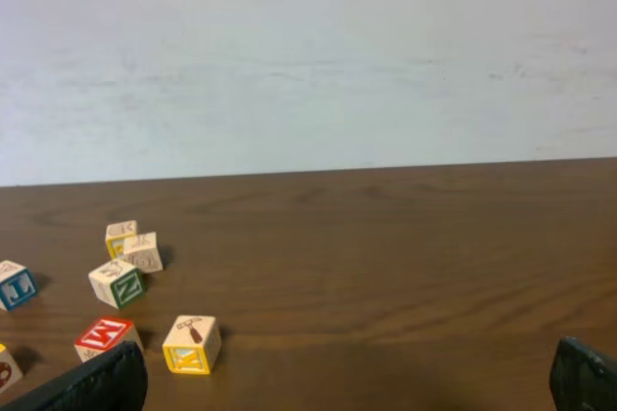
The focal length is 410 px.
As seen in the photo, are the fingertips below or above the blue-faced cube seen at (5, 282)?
In the photo, the fingertips are below the blue-faced cube seen at (5, 282).

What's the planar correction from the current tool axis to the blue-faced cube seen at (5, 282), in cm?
Move 29.1 centimeters to the left and 12.0 centimeters down.

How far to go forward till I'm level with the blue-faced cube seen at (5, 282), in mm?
226 millimeters more.

